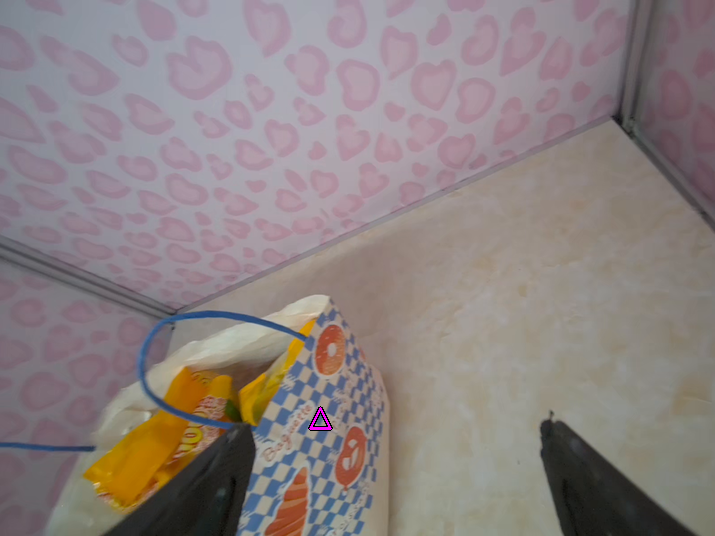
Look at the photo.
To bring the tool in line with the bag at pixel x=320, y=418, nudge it left.
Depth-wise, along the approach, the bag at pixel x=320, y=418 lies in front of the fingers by 13 centimetres.
